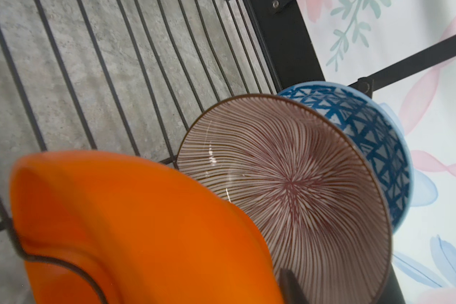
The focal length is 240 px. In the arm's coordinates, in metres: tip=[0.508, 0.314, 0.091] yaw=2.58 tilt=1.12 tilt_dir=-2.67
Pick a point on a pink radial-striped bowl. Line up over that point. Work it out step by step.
Pink radial-striped bowl: at (317, 237)
Where the gripper would land: (159, 275)
Error right in the picture ~ 0.036 m
Error up in the picture ~ 0.016 m
Picture right, in the arm's axes = (cos(yaw), sin(yaw)) = (cos(2.58), sin(2.58)) = (-0.846, 0.533)
Picture up, in the arm's axes = (-sin(yaw), cos(yaw)) = (-0.533, -0.846)
Move = error right * picture right + error up * picture up = 0.036 * (-0.846, 0.533) + 0.016 * (-0.533, -0.846) = (-0.039, 0.006) m
Goal = tip + move = (0.508, 0.314) + (-0.039, 0.006) = (0.469, 0.320) m
Distance to move = sqrt((-0.039)**2 + 0.006**2) = 0.039 m
Lined up before the move (within 0.02 m)? 0.039 >= 0.02, so no
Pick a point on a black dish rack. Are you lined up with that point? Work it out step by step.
Black dish rack: at (243, 49)
Where the gripper would land: (159, 275)
Error right in the picture ~ 0.056 m
Error up in the picture ~ 0.190 m
Picture right, in the arm's axes = (cos(yaw), sin(yaw)) = (cos(2.58), sin(2.58)) = (-0.846, 0.533)
Picture up, in the arm's axes = (-sin(yaw), cos(yaw)) = (-0.533, -0.846)
Move = error right * picture right + error up * picture up = 0.056 * (-0.846, 0.533) + 0.190 * (-0.533, -0.846) = (-0.149, -0.131) m
Goal = tip + move = (0.508, 0.314) + (-0.149, -0.131) = (0.359, 0.183) m
Distance to move = sqrt((-0.149)**2 + (-0.131)**2) = 0.198 m
Lined up (within 0.02 m)? 0.198 >= 0.02, so no
